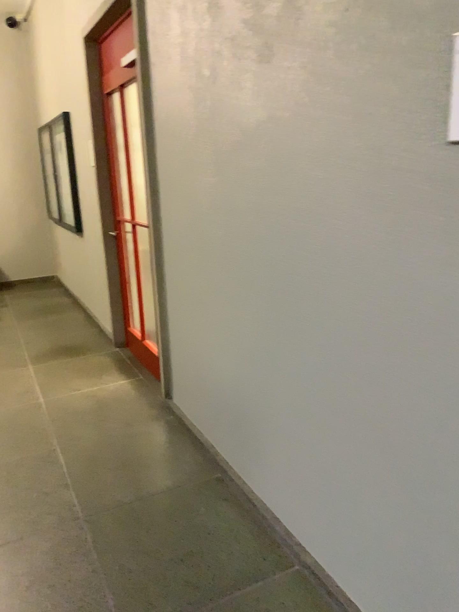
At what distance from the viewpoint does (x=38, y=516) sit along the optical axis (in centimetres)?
222

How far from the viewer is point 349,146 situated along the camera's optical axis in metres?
1.38

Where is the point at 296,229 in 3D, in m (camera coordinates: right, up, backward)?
(0.22, 0.23, -1.67)

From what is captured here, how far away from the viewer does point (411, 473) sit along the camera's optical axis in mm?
1338

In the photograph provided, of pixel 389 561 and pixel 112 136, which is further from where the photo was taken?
pixel 112 136

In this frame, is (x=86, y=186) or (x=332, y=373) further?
(x=86, y=186)

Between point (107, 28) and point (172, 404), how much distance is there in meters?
2.63

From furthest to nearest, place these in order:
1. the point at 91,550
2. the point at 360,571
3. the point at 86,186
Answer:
the point at 86,186 > the point at 91,550 > the point at 360,571

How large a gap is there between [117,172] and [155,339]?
136 centimetres

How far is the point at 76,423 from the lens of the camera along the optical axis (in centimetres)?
303

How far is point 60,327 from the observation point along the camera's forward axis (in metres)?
4.85

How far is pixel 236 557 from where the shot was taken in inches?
77.0

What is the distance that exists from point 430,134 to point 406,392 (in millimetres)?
636

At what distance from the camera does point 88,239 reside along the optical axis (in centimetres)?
477

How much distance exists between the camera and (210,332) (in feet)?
8.03

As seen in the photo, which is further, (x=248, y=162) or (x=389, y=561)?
(x=248, y=162)

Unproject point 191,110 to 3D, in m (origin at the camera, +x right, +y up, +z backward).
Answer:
(-0.17, 0.86, -2.29)

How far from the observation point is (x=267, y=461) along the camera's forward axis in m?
2.10

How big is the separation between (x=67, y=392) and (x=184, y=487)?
1.41 metres

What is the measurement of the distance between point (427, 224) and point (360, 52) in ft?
1.59

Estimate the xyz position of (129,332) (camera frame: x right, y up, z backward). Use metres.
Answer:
(-0.79, -0.26, -4.02)

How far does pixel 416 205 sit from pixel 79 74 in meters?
4.18

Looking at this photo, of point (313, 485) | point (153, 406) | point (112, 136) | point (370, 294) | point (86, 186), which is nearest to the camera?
point (370, 294)
